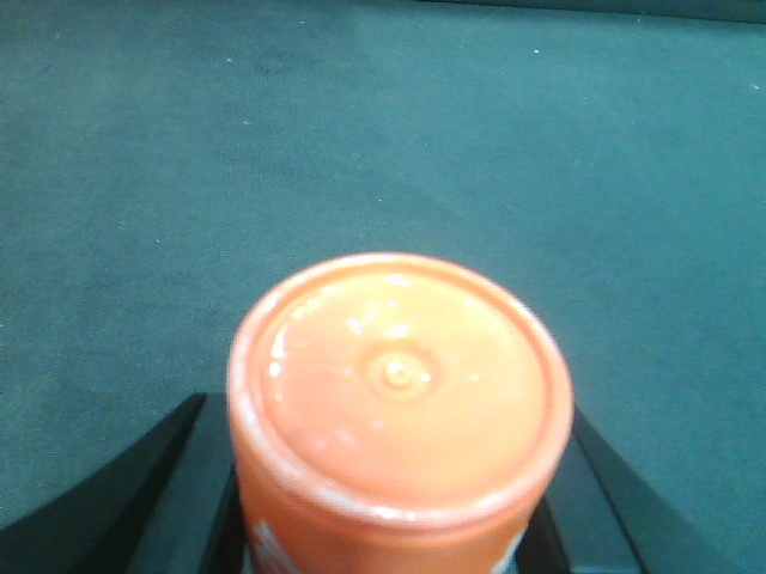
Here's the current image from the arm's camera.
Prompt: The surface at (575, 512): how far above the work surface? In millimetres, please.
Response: 326 mm

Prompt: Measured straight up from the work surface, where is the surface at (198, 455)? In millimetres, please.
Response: 313 mm

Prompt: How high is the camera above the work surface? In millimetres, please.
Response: 406 mm

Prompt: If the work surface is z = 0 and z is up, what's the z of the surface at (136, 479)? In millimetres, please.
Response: 321 mm

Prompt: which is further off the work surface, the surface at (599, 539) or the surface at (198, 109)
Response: the surface at (599, 539)

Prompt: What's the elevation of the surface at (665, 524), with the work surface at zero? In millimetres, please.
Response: 329 mm

